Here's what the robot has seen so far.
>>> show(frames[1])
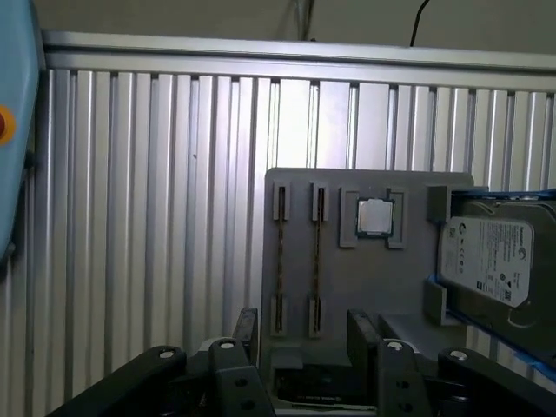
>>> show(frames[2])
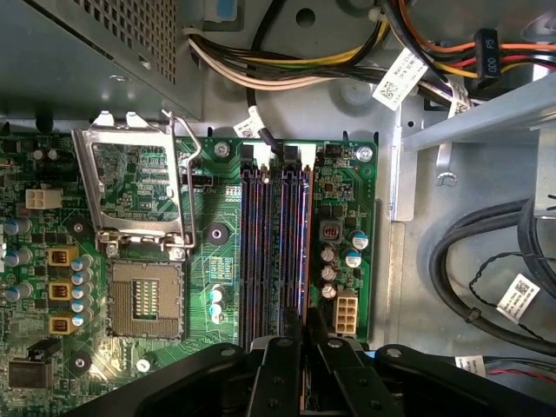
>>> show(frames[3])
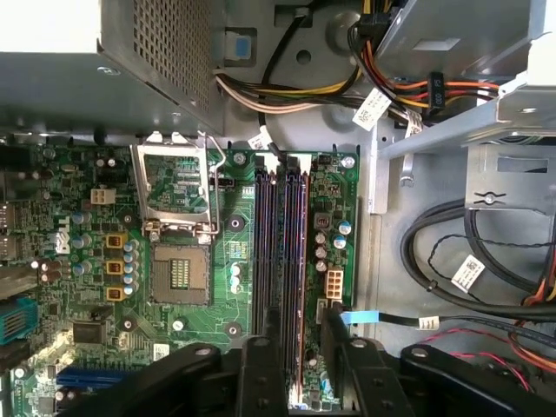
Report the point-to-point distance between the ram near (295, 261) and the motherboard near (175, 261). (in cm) 8.3
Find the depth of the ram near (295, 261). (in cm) 22.7
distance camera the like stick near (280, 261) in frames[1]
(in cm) 33.4
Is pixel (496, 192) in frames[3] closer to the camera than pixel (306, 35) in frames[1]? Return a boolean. True
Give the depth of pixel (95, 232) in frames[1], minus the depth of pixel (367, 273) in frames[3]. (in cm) 9.7
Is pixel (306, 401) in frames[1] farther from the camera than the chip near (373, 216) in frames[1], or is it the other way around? chip near (373, 216) in frames[1]
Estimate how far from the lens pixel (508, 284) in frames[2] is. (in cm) 18.7
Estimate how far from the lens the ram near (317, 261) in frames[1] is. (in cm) 33.4
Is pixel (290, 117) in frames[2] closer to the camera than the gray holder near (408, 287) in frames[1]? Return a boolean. True
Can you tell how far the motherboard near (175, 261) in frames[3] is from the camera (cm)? 23.6
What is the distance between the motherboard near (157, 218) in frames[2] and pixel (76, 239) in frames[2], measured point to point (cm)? 4.7
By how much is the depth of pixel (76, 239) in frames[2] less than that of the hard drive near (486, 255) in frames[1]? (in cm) 7.8
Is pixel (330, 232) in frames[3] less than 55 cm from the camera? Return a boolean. True
